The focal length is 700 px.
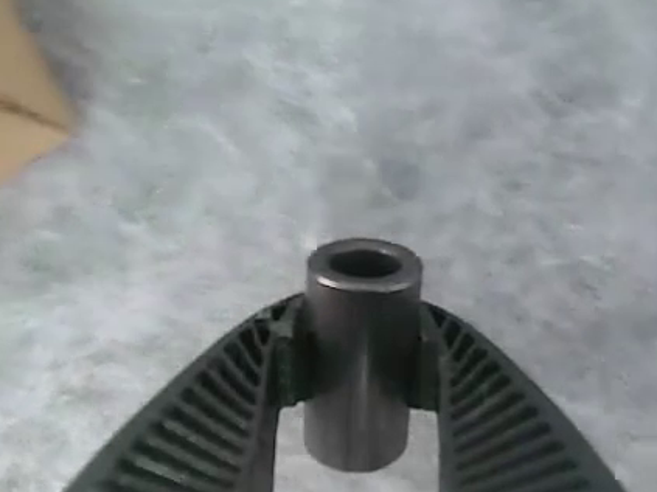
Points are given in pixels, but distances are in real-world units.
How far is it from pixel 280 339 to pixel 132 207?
71 millimetres

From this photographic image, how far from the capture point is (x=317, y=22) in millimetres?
165

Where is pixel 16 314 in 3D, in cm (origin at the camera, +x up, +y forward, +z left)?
(-1.6, 17.8, 7.5)

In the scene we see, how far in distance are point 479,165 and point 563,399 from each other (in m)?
0.06

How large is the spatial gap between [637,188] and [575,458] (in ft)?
0.28

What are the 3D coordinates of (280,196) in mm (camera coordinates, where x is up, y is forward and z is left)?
(12, 167, 11)

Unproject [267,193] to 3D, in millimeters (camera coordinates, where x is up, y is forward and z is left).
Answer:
(13, 168, 14)

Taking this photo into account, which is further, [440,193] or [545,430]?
[440,193]

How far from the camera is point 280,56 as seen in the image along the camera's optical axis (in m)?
0.17

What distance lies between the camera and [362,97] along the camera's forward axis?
164 millimetres

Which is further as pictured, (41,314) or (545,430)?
(41,314)

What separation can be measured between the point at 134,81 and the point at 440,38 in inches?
2.94

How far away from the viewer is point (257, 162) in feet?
0.55

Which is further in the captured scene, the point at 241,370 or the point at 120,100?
the point at 120,100

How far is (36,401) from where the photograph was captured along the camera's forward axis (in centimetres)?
17.7

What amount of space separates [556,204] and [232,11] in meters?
0.09

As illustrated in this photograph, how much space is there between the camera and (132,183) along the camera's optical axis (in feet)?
0.57

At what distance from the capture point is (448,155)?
0.526ft

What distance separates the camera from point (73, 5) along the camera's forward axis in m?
0.17

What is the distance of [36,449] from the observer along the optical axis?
0.581 feet
